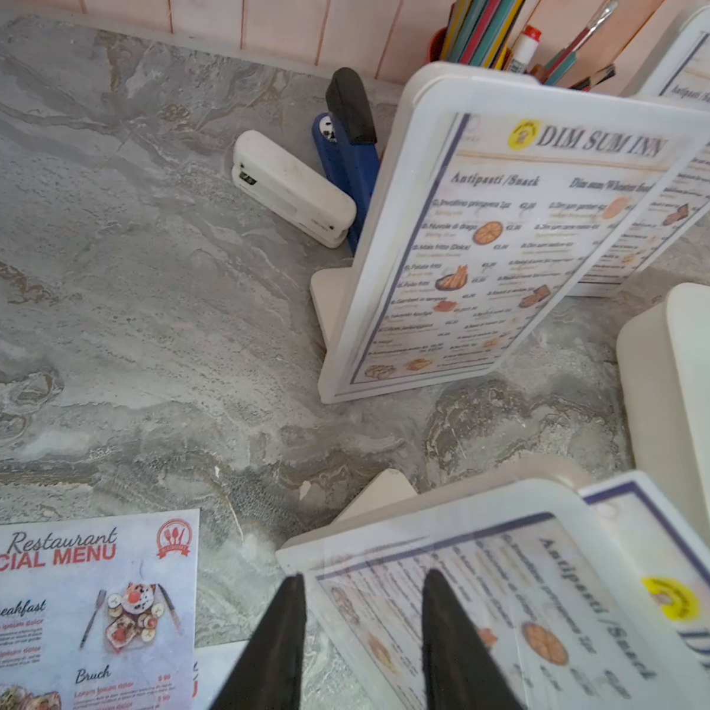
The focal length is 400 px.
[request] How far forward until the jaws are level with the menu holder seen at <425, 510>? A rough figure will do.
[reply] approximately 0.04 meters
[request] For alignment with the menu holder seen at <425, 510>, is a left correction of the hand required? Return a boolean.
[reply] false
